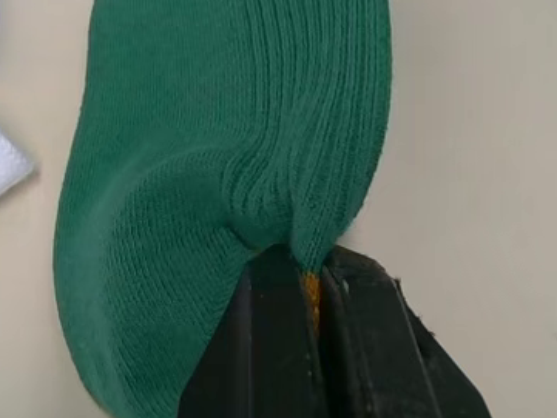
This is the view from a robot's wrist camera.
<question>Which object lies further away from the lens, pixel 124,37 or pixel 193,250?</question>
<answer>Pixel 124,37</answer>
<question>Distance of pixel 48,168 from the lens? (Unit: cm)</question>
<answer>15.0 centimeters</answer>
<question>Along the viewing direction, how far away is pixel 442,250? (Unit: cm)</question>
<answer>12.6 centimeters</answer>
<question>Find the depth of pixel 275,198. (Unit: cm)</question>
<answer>9.8 centimeters</answer>
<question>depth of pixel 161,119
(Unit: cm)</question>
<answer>12.9 centimeters</answer>
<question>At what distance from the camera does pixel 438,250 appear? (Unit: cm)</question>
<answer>12.6 centimeters</answer>
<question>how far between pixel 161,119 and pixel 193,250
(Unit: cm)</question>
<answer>3.6 centimeters</answer>
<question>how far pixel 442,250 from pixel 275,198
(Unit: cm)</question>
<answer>4.5 centimeters</answer>
